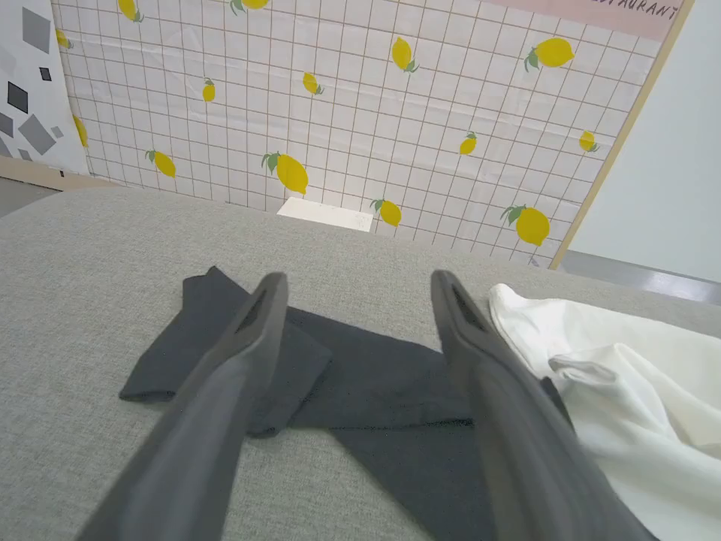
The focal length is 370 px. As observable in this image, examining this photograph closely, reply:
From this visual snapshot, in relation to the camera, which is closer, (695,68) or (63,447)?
(63,447)

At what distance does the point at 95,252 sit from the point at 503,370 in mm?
345

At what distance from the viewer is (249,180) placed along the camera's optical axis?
944mm

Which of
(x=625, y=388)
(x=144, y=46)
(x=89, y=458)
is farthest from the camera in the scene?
(x=144, y=46)

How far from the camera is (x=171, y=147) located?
36.25 inches

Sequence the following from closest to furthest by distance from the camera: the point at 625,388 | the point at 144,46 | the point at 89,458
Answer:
1. the point at 89,458
2. the point at 625,388
3. the point at 144,46

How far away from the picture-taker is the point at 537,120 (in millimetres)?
775

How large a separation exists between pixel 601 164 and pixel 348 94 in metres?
0.568

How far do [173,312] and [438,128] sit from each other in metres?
0.717

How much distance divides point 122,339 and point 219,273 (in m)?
0.085

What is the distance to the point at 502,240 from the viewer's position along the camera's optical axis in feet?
3.080

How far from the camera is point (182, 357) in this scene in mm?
226

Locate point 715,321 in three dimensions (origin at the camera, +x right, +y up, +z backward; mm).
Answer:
(367, -53, -386)

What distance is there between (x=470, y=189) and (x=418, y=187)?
120 millimetres

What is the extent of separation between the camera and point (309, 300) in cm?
29.4

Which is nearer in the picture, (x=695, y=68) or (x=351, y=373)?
(x=351, y=373)

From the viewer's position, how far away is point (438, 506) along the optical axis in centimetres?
18.4

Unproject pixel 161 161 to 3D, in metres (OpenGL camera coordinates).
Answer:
(-0.528, 0.289, -0.947)

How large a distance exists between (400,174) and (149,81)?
63.6 centimetres

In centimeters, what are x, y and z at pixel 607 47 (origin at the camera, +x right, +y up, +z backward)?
(46.7, 42.2, -68.9)

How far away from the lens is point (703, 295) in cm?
115.6

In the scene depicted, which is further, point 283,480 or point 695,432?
point 695,432

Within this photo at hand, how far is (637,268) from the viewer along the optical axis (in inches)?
44.99
